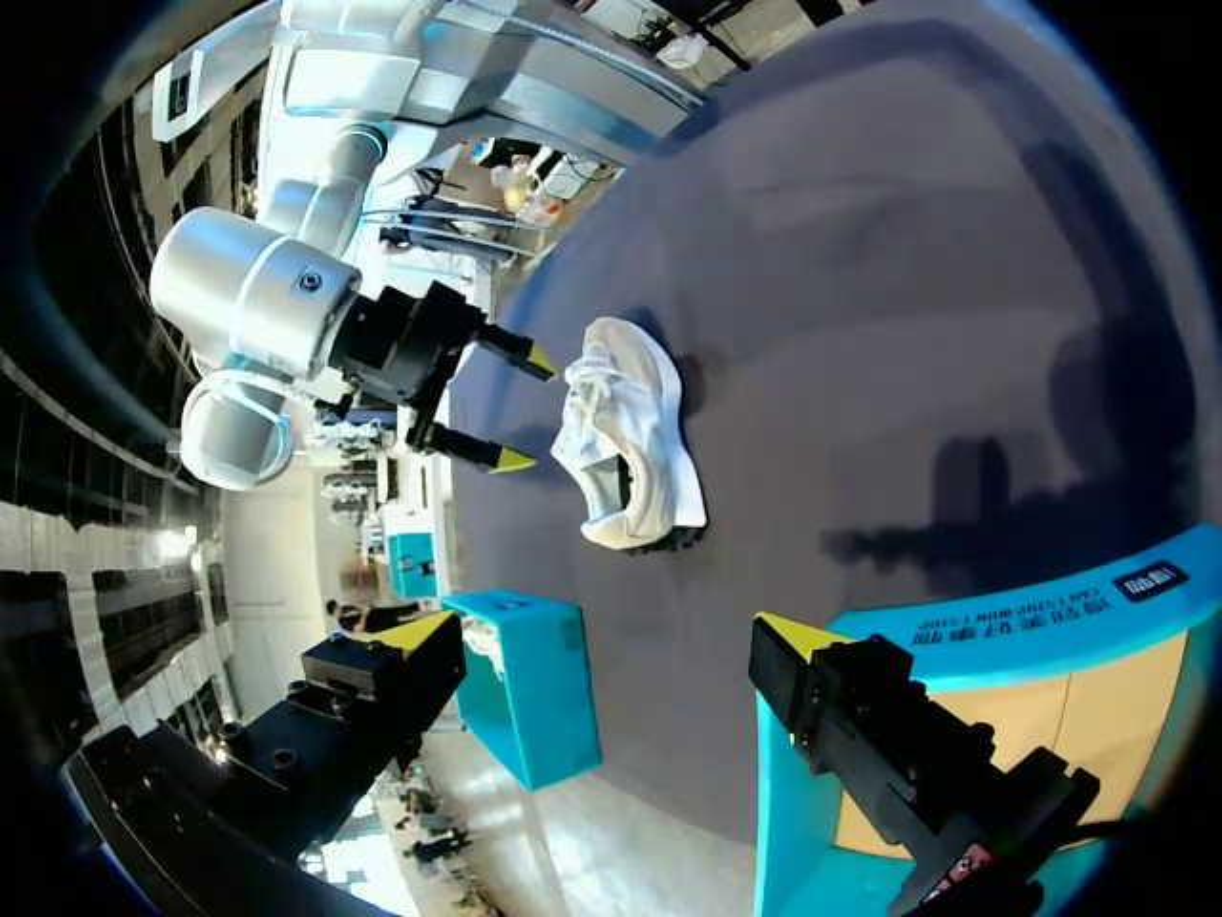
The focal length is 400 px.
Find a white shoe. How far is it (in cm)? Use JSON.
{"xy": [631, 451], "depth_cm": 38.2}
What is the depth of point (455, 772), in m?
4.857
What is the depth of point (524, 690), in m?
0.511
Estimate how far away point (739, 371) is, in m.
0.379
